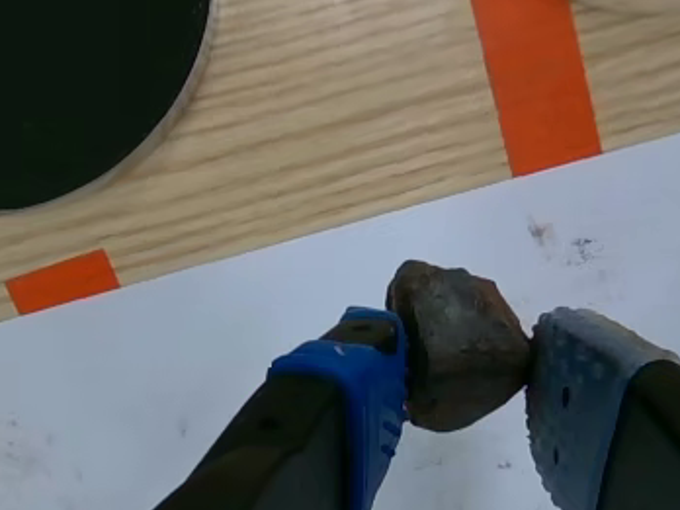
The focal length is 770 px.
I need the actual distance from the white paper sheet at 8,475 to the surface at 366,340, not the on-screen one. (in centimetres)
8 cm.
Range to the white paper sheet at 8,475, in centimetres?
15 cm.
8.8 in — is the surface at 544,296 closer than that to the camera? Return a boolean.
True
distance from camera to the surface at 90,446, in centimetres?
16 cm.
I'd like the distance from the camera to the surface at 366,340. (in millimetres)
127 mm.
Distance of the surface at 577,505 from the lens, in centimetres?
12 cm.
